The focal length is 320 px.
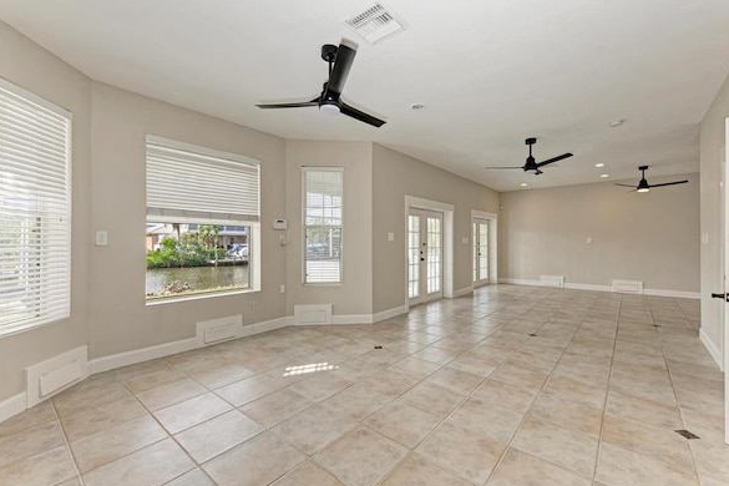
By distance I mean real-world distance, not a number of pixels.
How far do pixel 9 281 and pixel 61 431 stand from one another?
124 centimetres

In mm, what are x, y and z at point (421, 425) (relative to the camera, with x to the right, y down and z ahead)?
(417, 1310, 2340)

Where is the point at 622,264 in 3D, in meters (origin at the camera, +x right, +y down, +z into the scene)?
(6.53, 0.54, 8.00)

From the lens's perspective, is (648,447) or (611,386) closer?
(648,447)

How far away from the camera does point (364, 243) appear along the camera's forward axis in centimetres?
522

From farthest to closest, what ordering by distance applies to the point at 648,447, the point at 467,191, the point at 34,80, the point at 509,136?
the point at 467,191, the point at 509,136, the point at 34,80, the point at 648,447

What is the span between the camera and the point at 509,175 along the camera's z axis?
24.8 feet

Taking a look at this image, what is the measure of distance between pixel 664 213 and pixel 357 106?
8.17 meters

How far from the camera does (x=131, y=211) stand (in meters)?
3.62

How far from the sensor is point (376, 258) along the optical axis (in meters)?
5.34

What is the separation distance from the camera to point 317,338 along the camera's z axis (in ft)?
14.6

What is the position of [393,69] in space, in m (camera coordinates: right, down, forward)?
(0.27, -1.63, 3.00)

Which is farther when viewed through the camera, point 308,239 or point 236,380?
point 308,239

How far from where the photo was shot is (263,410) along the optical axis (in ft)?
8.53

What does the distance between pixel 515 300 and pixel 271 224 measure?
537 cm

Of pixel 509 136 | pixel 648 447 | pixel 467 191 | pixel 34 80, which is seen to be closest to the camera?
pixel 648 447

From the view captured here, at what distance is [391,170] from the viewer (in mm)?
5643

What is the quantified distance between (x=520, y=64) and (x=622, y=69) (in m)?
0.99

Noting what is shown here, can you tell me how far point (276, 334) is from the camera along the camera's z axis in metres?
4.66

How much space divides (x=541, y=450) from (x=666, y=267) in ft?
26.7

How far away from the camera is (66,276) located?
10.2 ft

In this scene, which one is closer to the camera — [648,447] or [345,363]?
[648,447]

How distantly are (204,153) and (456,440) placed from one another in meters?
4.13
